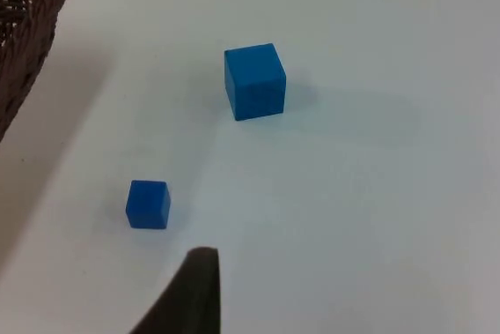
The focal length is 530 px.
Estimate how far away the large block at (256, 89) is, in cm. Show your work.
Real size ≈ 6.8 cm
Opposite edges: (249, 47), (261, 116)
Size in the image = √((261 − 249)² + (116 − 47)²) = 70 px
Distance from the camera = focal length × real size / size in the image = 530 × 6.8 / 70 = 51.5 cm
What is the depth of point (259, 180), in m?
0.477
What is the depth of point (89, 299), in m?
0.406
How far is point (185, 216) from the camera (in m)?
0.453
